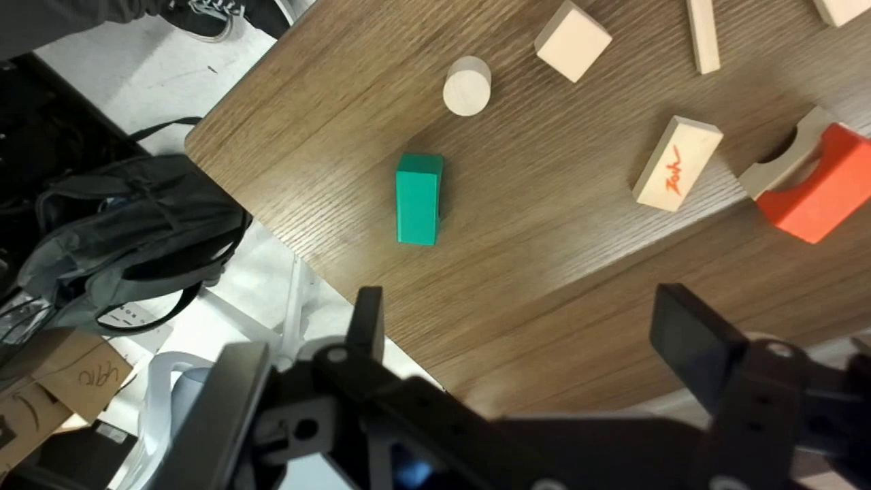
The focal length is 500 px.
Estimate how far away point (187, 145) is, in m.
0.378
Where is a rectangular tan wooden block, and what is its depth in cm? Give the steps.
Pixel: (682, 155)
Endpoints: (654, 207), (700, 122)
Apparent span = √((700 − 654)² + (207 − 122)²) = 97 px
Actual span ≈ 6.2 cm
Depth = focal length × actual span / apparent span = 500 × 6.2 / 97 = 32.0 cm
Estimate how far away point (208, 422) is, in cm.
8.7
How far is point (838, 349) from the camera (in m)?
0.416
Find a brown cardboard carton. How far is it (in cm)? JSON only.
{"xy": [82, 395], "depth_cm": 121.6}
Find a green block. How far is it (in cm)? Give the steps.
Pixel: (418, 204)
Endpoints: (413, 244), (421, 155)
Apparent span = √((421 − 413)² + (244 − 155)²) = 89 px
Actual span ≈ 6.6 cm
Depth = focal length × actual span / apparent span = 500 × 6.6 / 89 = 37.1 cm
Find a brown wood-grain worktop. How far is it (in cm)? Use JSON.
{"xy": [530, 231], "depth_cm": 38.8}
